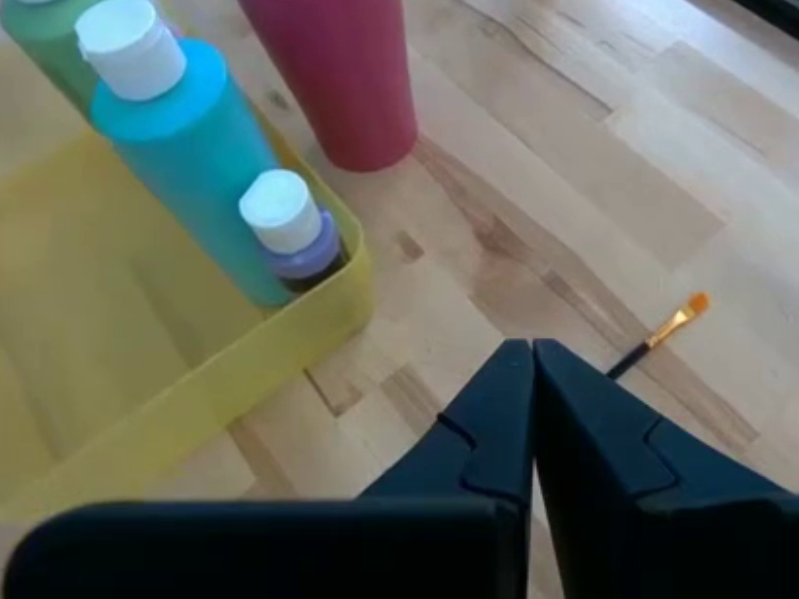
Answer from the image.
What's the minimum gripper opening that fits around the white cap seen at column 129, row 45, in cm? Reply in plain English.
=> The white cap seen at column 129, row 45 is approximately 2.6 centimetres in width.
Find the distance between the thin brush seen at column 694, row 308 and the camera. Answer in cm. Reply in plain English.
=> In this image, the depth of the thin brush seen at column 694, row 308 is roughly 31.4 centimetres.
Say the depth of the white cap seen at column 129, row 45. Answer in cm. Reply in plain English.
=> From where the picture was taken, the white cap seen at column 129, row 45 is about 19.4 centimetres away.
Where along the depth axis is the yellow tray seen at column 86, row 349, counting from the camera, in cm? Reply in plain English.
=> Along the camera's viewing axis, the yellow tray seen at column 86, row 349 is 32.7 centimetres out.
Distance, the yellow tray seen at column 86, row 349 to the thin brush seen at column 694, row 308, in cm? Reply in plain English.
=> The vector from the yellow tray seen at column 86, row 349 to the thin brush seen at column 694, row 308 has a length of 31.2 centimetres.
